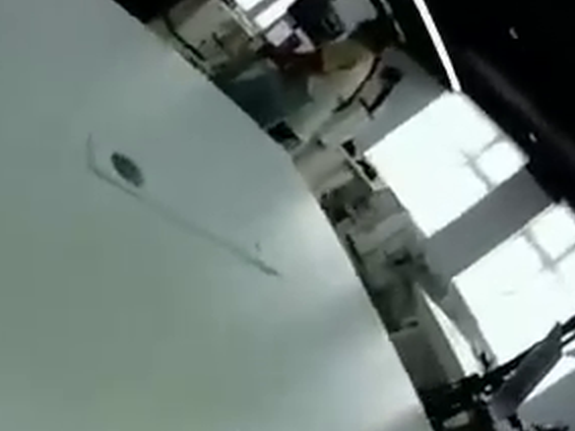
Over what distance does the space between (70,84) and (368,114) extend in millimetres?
3528

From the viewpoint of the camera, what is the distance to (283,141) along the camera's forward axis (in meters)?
2.439

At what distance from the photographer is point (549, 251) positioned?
14.215ft

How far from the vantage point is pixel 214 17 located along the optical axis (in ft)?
17.520

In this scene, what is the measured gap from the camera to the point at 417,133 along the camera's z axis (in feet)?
18.829

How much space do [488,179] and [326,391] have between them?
525.5 centimetres

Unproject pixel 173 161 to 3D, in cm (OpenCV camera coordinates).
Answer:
(-13.7, -6.7, 51.0)

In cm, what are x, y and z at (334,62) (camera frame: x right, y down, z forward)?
(26.0, -80.9, 217.5)

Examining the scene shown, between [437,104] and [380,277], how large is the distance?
8.739 ft

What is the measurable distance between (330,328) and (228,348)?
28.3cm

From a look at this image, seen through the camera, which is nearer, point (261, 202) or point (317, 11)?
point (261, 202)

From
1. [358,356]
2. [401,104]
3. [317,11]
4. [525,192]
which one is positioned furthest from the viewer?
[401,104]

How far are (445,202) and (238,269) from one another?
514.1 centimetres

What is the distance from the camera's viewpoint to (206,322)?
13.84 inches

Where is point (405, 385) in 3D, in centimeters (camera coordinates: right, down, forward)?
(24.0, 32.8, 78.2)

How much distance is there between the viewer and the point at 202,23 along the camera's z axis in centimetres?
532.6

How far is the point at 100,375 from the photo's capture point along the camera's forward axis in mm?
220

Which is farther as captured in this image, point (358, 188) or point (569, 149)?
point (358, 188)

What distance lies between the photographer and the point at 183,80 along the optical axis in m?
0.822

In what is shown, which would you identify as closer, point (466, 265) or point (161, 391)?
point (161, 391)

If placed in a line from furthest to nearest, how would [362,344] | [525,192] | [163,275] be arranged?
[525,192] → [362,344] → [163,275]

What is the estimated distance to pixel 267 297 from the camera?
19.42 inches

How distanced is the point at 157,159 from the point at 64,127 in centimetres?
13.8
